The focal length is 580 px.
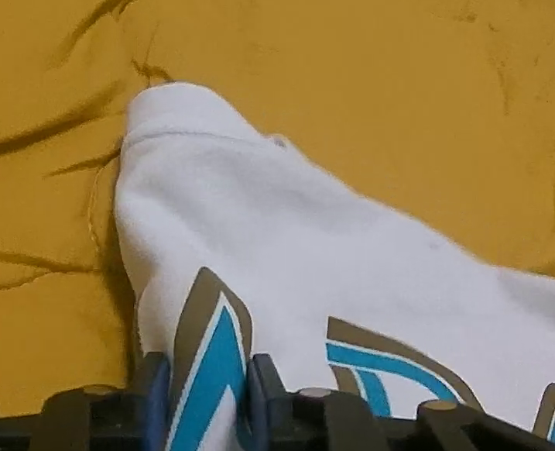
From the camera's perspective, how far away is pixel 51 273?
17.9 centimetres

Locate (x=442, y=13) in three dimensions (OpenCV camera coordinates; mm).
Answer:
(134, -167, 428)

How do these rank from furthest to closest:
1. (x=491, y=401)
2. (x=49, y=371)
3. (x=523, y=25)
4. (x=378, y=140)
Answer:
(x=523, y=25)
(x=378, y=140)
(x=491, y=401)
(x=49, y=371)

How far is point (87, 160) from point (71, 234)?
0.033 metres

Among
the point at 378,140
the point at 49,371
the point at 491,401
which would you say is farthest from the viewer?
the point at 378,140

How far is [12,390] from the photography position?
15.2cm

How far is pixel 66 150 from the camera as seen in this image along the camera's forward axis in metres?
0.205

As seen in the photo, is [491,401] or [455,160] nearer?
[491,401]

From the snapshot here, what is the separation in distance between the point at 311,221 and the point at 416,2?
0.292 m

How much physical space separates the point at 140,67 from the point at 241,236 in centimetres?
10.4

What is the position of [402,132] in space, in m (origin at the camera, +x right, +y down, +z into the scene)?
(0.066, -0.049, 0.300)

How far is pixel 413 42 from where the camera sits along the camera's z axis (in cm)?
36.6

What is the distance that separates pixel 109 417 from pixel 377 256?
0.125 m

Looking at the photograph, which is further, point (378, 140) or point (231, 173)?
point (378, 140)

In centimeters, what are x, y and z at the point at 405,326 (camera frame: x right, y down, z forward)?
(4.4, 3.4, 19.4)

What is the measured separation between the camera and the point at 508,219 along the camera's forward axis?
31.2 cm

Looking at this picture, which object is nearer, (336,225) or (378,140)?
(336,225)

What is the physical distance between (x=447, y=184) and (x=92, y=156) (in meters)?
0.184

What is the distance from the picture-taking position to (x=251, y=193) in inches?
7.11

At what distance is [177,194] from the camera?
171 millimetres

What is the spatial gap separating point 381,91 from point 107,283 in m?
0.190

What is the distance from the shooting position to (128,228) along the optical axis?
165mm

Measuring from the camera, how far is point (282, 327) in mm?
166
